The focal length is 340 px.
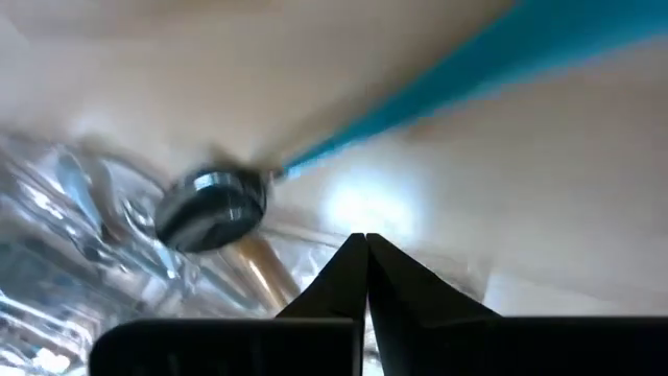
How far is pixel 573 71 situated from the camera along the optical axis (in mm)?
66

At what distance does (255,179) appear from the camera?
6.07 inches

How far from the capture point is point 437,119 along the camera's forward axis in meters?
0.091

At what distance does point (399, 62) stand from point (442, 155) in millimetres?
33

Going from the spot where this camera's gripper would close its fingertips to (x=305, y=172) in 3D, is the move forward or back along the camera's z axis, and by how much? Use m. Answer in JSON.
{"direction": "forward", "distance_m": 0.028}

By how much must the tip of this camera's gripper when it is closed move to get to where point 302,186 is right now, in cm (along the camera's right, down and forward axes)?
(-2.5, -2.1, 3.6)

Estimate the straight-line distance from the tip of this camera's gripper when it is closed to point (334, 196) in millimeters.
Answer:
39

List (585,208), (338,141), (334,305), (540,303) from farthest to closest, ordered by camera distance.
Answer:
1. (540,303)
2. (338,141)
3. (585,208)
4. (334,305)

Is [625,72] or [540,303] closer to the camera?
[625,72]

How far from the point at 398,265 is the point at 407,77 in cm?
4.6

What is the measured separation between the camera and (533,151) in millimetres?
86

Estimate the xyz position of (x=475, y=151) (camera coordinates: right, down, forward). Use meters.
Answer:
(0.039, -0.011, 0.095)

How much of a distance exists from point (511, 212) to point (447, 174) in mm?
24

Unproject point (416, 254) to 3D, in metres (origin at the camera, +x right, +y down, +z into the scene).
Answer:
(0.036, 0.028, 0.149)

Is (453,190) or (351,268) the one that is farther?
(453,190)

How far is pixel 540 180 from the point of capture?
3.64 inches

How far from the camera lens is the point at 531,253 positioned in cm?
11.8

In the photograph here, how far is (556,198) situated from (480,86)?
44 mm

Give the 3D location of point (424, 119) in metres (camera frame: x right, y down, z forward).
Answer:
(0.024, -0.020, 0.093)

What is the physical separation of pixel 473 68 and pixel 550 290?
10.3 centimetres

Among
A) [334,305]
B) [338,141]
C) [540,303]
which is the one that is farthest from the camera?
[540,303]

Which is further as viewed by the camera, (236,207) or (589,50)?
(236,207)

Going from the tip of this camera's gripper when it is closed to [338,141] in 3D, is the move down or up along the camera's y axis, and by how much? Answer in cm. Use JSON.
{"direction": "up", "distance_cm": 3.6}

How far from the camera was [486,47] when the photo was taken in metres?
0.069

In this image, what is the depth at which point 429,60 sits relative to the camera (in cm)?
7.7

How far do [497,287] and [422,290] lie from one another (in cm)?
9.6

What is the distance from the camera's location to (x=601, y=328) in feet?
0.116
